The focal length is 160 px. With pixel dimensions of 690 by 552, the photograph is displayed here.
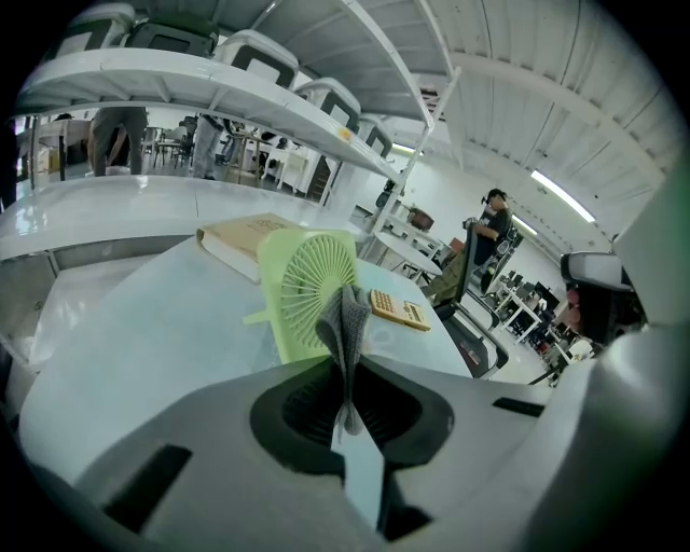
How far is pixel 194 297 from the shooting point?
0.581 feet

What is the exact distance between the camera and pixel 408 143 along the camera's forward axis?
12.312 feet

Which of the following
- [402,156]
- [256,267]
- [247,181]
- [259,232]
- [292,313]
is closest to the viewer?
[292,313]

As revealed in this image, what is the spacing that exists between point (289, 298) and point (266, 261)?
1.40 inches

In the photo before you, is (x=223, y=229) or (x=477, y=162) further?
(x=477, y=162)

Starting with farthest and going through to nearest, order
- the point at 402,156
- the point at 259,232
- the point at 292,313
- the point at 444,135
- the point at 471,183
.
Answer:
the point at 402,156, the point at 471,183, the point at 444,135, the point at 259,232, the point at 292,313

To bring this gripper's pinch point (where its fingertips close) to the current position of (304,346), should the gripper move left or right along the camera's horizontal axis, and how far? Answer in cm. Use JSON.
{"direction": "left", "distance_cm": 4.3}

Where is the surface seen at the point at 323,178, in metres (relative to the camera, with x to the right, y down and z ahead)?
(-0.442, -2.145, 3.383)

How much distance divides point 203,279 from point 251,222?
0.572ft

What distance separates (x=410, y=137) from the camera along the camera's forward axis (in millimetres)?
3424

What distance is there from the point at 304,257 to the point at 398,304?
0.928ft

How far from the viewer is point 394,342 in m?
0.27

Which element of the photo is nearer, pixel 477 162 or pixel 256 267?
pixel 256 267

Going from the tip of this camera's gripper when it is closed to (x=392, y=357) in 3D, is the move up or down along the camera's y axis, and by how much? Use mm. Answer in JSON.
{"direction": "down", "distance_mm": 85}

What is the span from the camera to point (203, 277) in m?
0.21

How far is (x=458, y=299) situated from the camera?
0.62 meters

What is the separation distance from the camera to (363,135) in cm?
69.5

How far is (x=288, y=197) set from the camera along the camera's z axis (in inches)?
41.13

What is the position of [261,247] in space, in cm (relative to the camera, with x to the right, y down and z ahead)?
(-6.1, -1.9, 11.2)

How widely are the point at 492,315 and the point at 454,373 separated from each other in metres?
0.98

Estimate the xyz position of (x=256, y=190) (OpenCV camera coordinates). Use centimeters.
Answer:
(-54.1, -51.2, 87.6)

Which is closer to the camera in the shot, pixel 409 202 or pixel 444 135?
pixel 444 135

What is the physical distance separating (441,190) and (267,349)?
5.03 meters

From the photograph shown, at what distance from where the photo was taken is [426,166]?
3.79 metres

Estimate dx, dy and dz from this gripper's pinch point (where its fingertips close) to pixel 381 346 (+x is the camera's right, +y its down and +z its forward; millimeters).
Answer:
(54, 69, 143)

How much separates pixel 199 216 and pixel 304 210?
1.984ft

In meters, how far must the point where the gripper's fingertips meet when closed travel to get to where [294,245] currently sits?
0.09
